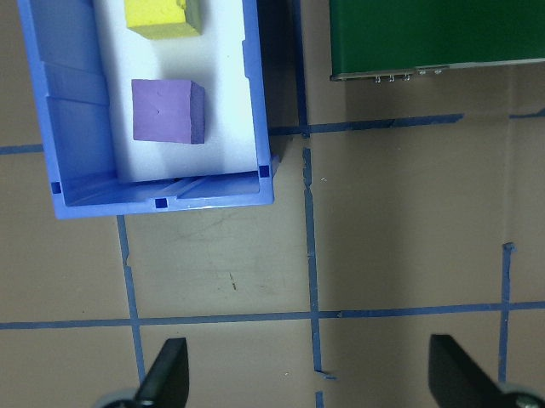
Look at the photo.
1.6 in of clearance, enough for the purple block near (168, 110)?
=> No
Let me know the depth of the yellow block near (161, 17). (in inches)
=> About 14.6 in
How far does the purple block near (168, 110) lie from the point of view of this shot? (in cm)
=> About 38.5 cm
